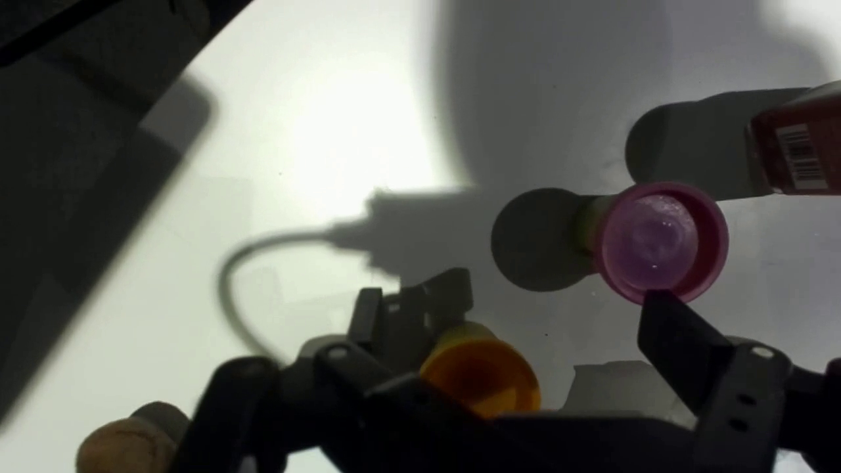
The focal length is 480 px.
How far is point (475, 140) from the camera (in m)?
0.238
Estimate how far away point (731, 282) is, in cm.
24.7
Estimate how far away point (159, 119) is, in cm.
23.6
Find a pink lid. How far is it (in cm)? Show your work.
Position in the image: (661, 242)
Opposite edges: (594, 245), (728, 239)
Apparent size = √((728 - 594)² + (245 - 239)²) = 134 px
Real size ≈ 5.1 cm
Distance from the camera = focal length · real size / apparent size = 480 · 5.1 / 134 = 18.3 cm
